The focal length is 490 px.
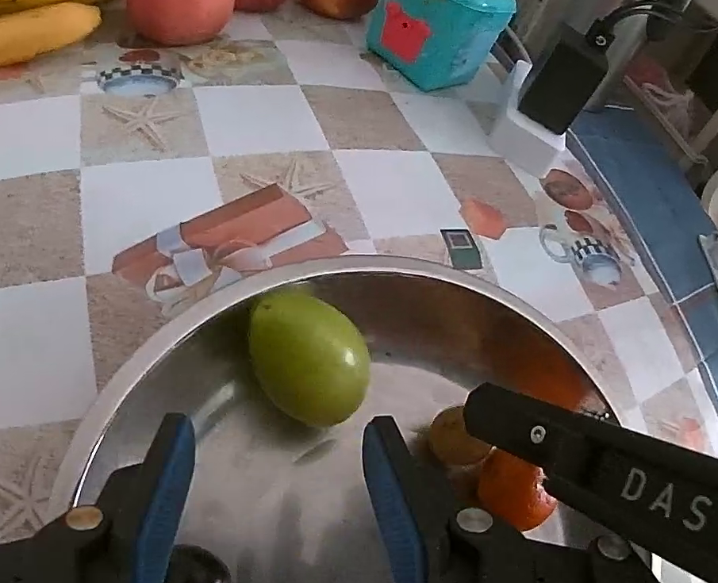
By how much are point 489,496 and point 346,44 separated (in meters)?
0.322

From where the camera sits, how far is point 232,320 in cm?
16.2

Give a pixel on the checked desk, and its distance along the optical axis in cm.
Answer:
(266,137), 25.5 cm

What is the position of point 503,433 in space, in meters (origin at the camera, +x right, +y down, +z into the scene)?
(0.046, 0.043, 0.143)

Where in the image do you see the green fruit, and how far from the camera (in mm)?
[309, 359], 154 mm

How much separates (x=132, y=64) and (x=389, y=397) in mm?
247

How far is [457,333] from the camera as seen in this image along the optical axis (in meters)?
0.209

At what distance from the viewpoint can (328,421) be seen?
163 mm

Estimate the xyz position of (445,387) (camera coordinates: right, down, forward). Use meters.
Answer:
(0.039, 0.041, 0.209)

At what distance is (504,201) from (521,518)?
193 millimetres

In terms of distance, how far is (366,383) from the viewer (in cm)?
16.5

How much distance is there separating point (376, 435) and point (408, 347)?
96mm

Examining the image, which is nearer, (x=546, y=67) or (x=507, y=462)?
(x=507, y=462)

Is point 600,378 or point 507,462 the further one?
point 600,378

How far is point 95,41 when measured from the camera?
264 millimetres

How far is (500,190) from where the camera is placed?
0.982 feet

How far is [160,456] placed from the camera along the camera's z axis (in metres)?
0.090

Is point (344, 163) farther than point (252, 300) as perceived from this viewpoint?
Yes

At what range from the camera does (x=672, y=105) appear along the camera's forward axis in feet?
1.663
